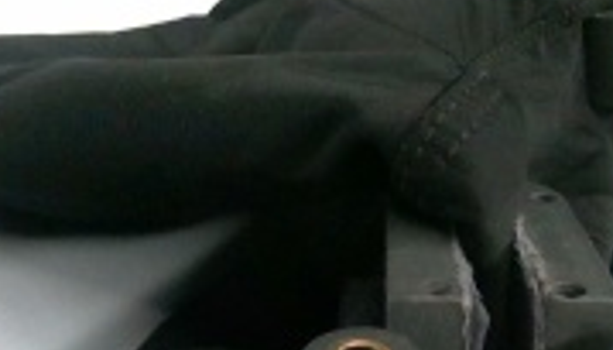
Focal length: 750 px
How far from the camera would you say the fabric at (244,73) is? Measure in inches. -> Approx. 4.1 in.
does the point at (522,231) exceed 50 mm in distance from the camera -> Yes.
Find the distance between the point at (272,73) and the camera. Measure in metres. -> Approx. 0.105 m.
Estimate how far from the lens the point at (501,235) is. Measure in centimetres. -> Approx. 8.9 cm.
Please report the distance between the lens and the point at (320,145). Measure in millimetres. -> Approx. 100 mm.
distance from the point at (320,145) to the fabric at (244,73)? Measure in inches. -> Approx. 0.6 in.
